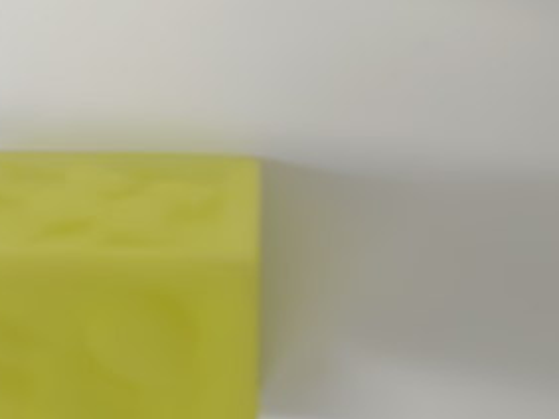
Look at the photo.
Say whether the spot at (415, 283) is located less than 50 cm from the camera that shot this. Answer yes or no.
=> yes
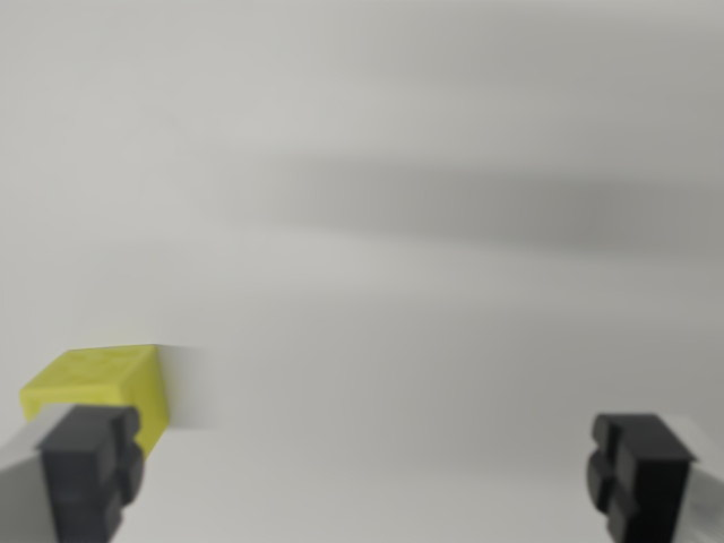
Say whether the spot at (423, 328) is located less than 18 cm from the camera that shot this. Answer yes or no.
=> no
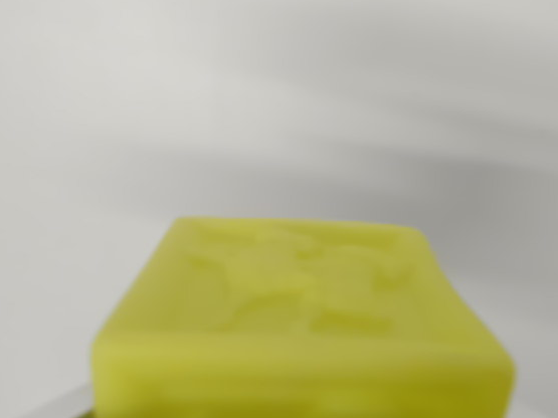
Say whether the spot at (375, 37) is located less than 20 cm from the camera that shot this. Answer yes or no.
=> no
